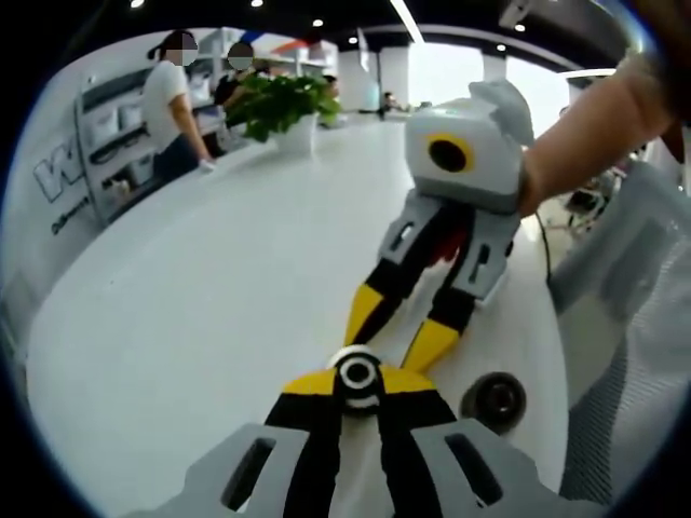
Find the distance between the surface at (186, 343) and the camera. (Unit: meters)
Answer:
about 0.156 meters
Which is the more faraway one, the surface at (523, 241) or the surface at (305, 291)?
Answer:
the surface at (523, 241)
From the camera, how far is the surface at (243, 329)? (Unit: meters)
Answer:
about 0.170 meters
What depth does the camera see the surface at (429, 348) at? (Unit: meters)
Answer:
about 0.118 meters
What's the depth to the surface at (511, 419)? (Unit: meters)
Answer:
about 0.083 meters
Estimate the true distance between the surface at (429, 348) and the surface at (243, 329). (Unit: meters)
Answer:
about 0.144 meters
